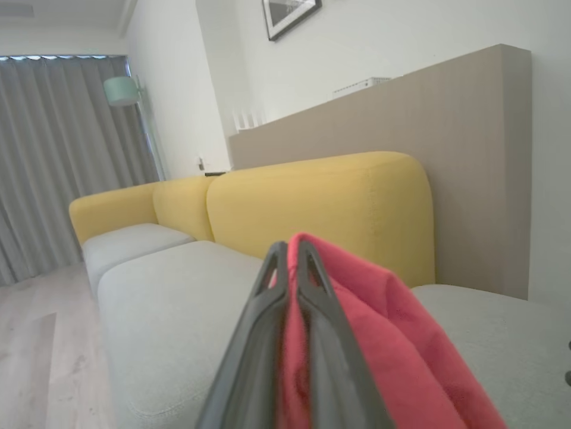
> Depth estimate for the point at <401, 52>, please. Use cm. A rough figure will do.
Around 113 cm.
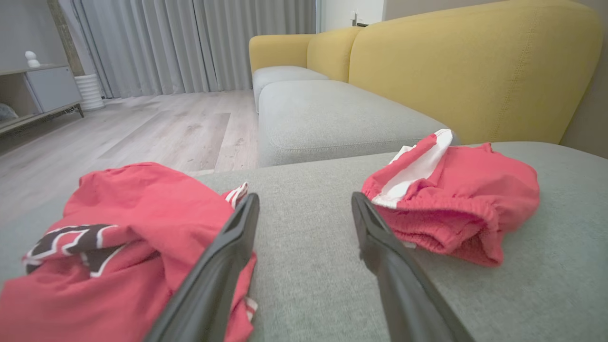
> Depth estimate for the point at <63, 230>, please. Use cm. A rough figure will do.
Around 15 cm.
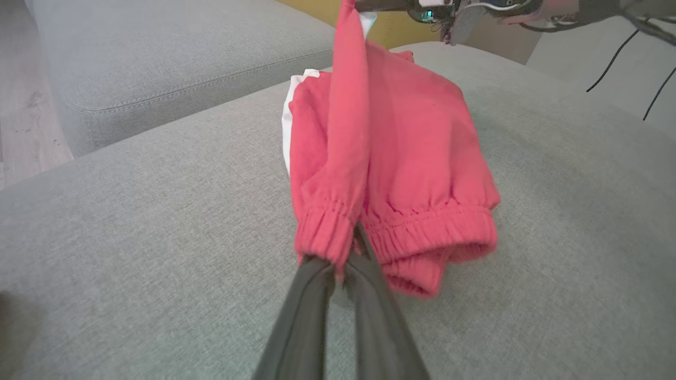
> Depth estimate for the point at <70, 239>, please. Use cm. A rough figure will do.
Around 16 cm.
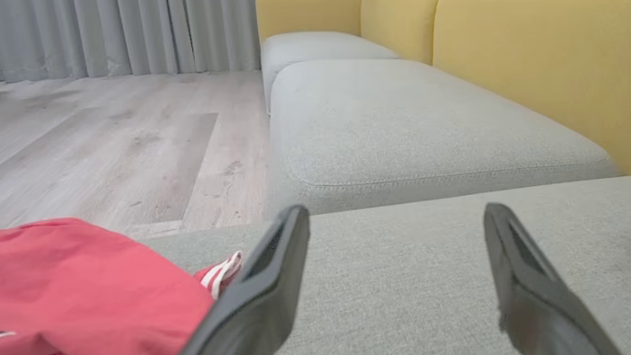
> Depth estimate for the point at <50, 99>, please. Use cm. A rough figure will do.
Around 285 cm.
